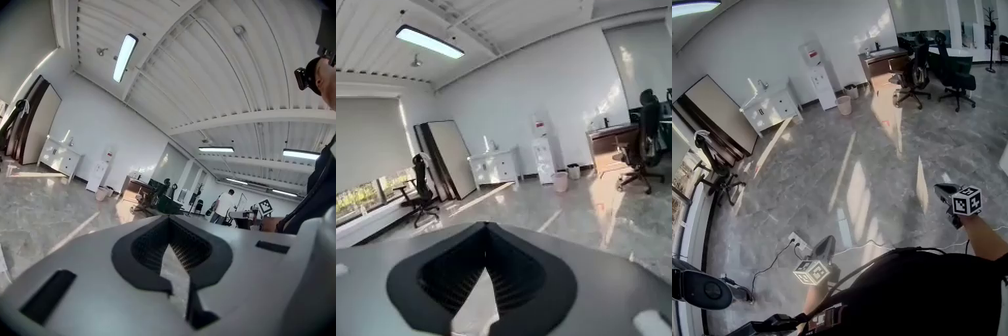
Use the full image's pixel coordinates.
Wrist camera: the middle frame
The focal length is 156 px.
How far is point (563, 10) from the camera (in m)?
2.110
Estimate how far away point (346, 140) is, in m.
2.236
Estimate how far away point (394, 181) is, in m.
3.022
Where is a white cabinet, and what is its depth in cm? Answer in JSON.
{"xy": [495, 163], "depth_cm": 327.7}
